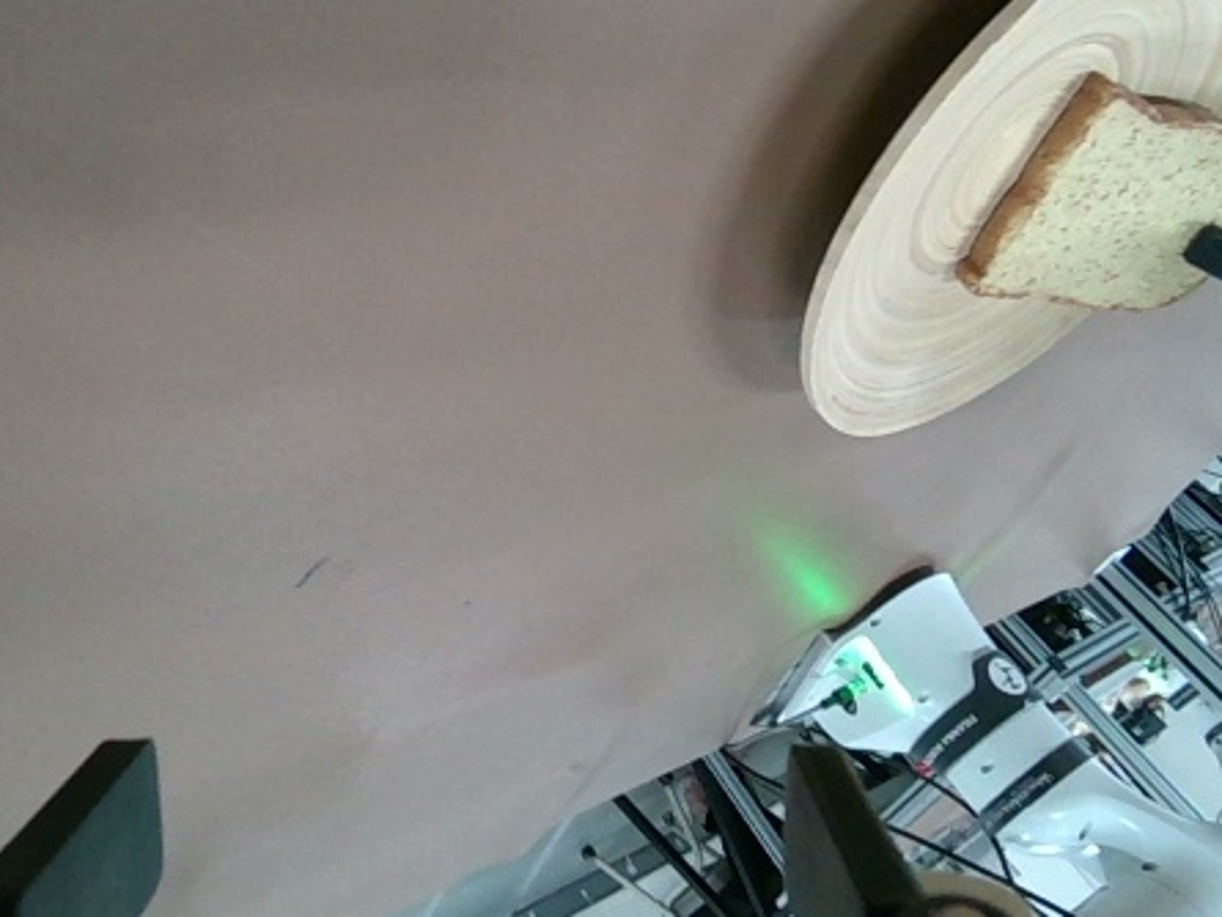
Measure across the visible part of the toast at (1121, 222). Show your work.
Actual size ≈ 11.3 cm
Opposite edges: (1066, 303), (1198, 111)
Size in the image = √((1198 − 1066)² + (303 − 111)²) = 233 px
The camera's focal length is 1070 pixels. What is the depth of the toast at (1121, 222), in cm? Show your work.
Distance = focal length × actual size / size in the image = 1070 × 11.3 / 233 = 51.9 cm
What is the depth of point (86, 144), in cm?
27.3
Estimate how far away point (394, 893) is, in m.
0.846
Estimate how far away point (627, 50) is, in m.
0.348
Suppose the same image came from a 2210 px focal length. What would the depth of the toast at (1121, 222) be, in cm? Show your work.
Distance = focal length × actual size / size in the image = 2210 × 11.3 / 233 = 107.2 cm
